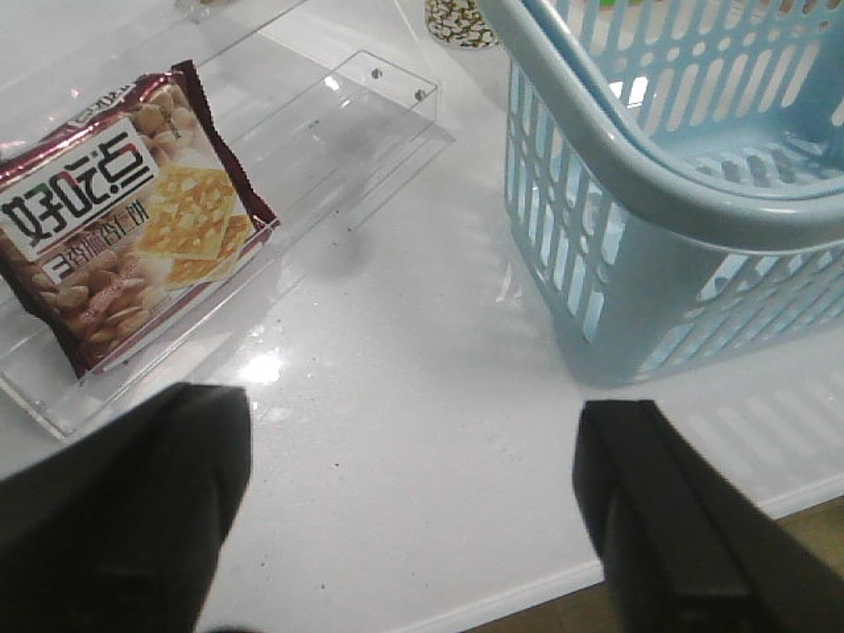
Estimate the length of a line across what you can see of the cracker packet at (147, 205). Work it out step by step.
Actual size ≈ 13.6 cm
Opposite edges: (15, 292), (230, 151)
Size in the image = sqrt((230 - 15)^2 + (292 - 151)^2) = 257 px
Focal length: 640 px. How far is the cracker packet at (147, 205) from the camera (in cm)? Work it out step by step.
Depth = focal length * actual size / size in the image = 640 * 13.6 / 257 = 33.9 cm
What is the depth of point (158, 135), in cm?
34.3
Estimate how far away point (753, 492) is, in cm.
34.2
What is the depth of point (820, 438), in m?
0.359
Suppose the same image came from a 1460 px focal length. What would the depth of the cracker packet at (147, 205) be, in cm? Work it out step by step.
Depth = focal length * actual size / size in the image = 1460 * 13.6 / 257 = 77.3 cm
